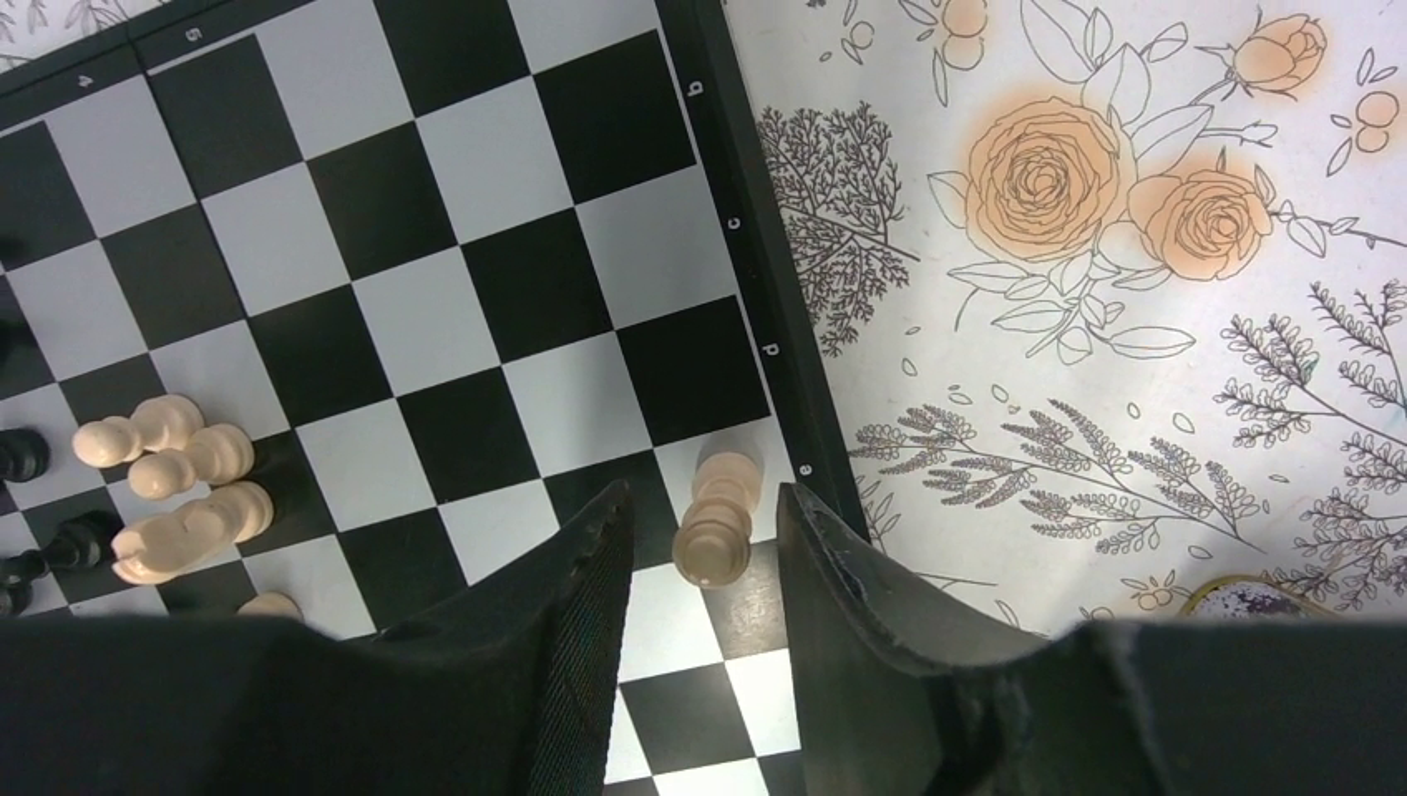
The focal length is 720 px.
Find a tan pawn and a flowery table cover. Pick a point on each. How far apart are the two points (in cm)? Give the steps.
Tan pawn: at (710, 539), depth ≈ 14.2 cm
Flowery table cover: at (1087, 178), depth ≈ 17.5 cm
Offset in the image plane ≈ 12.4 cm
Depth offset = 17.5 - 14.2 = 3.3 cm
Total distance = sqrt(offset in the image plane^2 + depth offset^2) = sqrt(12.4^2 + 3.3^2) = 12.8 cm
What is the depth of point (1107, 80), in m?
0.17
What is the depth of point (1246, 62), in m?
0.17
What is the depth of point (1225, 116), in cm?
16.8
